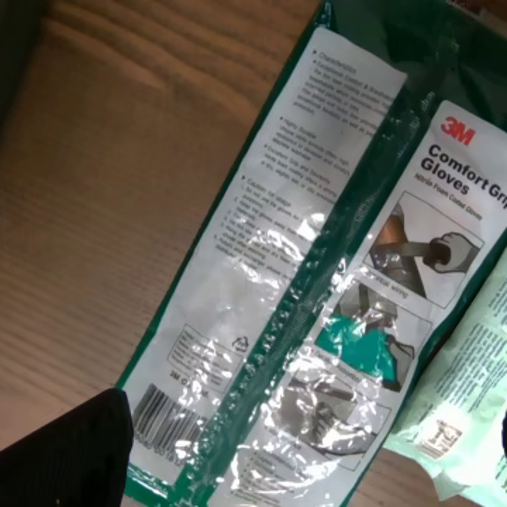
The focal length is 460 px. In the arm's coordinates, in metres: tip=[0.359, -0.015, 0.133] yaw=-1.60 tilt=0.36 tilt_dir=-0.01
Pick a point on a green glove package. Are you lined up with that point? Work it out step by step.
Green glove package: at (418, 126)
Spot straight below the gripper: (315, 298)
Gap right in the picture ≈ 0.048 m
Gap up in the picture ≈ 0.081 m
Picture right, in the arm's axes = (cos(yaw), sin(yaw)) = (cos(-1.60), sin(-1.60)) = (-0.029, -1.000)
Picture up, in the arm's axes = (-sin(yaw), cos(yaw)) = (1.000, -0.029)
Move = gap right · picture right + gap up · picture up = 0.048 · (-0.029, -1.000) + 0.081 · (1.000, -0.029) = (0.080, -0.050) m
Target = tip + move = (0.359, -0.015) + (0.080, -0.050) = (0.439, -0.065) m
Distance to move = √(0.080² + (-0.050)²) = 0.094 m
Lined up (within 0.02 m)? 0.094 ≥ 0.02, so no
